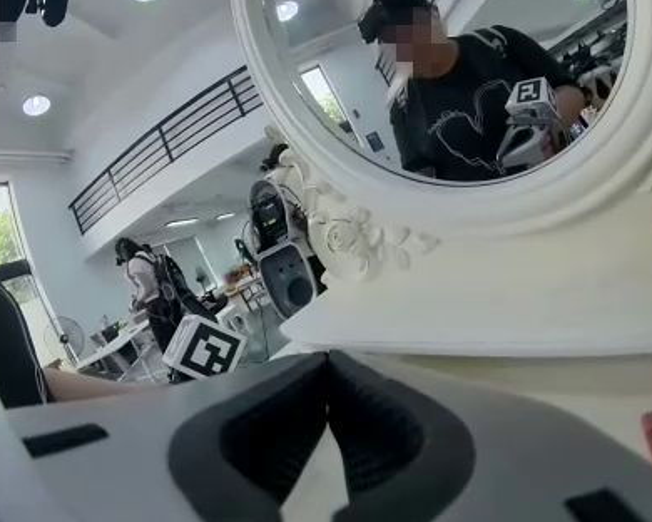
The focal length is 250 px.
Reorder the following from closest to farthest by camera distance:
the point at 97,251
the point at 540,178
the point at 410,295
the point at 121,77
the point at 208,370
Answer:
the point at 540,178 < the point at 208,370 < the point at 410,295 < the point at 121,77 < the point at 97,251

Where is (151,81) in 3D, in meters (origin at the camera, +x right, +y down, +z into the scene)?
(-3.029, -2.969, 3.155)

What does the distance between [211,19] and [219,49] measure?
2.132 ft

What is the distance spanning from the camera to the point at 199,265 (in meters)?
5.08

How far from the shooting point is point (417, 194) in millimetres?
271

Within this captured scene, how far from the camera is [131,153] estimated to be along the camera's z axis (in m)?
3.56

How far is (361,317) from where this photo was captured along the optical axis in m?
0.35

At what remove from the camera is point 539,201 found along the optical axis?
7.27 inches

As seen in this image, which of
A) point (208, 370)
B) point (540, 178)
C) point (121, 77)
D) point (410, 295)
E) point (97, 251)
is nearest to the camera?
point (540, 178)

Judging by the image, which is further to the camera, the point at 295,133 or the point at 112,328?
the point at 112,328

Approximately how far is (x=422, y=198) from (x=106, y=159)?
18.484 feet

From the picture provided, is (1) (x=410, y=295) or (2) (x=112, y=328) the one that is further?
(2) (x=112, y=328)

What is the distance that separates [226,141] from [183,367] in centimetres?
393.1

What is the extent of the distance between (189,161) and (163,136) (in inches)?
28.73

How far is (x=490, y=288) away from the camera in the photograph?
9.59 inches

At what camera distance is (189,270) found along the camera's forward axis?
505.8 cm

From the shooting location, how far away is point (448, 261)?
0.955 feet

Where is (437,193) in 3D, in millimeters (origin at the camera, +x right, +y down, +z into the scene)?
(123, -73, 258)

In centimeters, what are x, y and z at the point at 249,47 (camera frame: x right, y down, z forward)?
(-12.7, -34.4, 31.8)

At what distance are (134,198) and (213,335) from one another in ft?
16.00

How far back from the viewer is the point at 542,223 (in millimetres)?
191

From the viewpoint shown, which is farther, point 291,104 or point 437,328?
point 291,104

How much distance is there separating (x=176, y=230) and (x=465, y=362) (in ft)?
19.02
